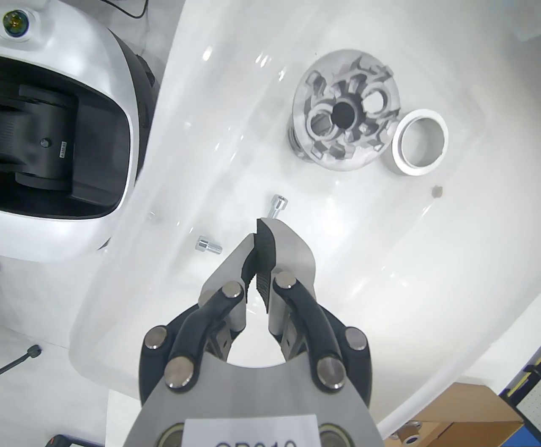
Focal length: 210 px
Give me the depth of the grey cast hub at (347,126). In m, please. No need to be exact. 0.10 metres
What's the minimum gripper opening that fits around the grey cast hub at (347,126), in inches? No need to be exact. 2 inches
